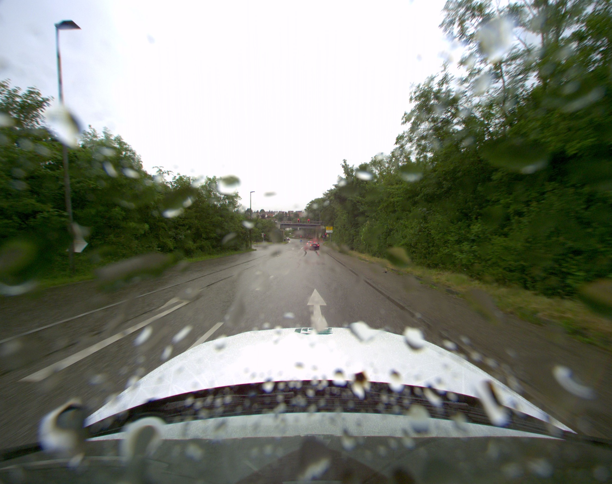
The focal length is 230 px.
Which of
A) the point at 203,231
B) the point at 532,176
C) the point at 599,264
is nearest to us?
the point at 599,264

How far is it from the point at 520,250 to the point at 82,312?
10.2 metres

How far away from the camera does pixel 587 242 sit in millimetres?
4639

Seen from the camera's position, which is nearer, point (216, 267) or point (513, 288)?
point (513, 288)

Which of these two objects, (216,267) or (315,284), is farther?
(216,267)

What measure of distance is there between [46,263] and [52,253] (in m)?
1.44

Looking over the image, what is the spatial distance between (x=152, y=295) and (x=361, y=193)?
2330cm

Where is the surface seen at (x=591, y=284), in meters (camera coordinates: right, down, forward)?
(5.46, 0.84, 4.44)

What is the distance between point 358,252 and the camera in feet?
82.1

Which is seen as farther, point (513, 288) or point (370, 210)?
point (370, 210)

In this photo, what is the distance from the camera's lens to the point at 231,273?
11203mm

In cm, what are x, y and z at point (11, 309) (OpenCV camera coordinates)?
(-699, 159, 535)

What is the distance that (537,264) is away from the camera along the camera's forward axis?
212 inches

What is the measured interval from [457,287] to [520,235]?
7.01 ft

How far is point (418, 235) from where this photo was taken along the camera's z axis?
11.6m

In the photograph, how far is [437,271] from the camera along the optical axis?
949cm

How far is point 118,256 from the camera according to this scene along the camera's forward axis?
12637mm

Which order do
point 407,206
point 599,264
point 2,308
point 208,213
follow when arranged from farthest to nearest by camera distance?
1. point 208,213
2. point 407,206
3. point 2,308
4. point 599,264

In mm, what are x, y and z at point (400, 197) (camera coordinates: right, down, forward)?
(5862, -2783, 14951)

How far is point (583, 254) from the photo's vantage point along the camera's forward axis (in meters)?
4.53

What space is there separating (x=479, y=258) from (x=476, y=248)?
32cm

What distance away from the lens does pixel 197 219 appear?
80.7 ft

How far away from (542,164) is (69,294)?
1545 centimetres
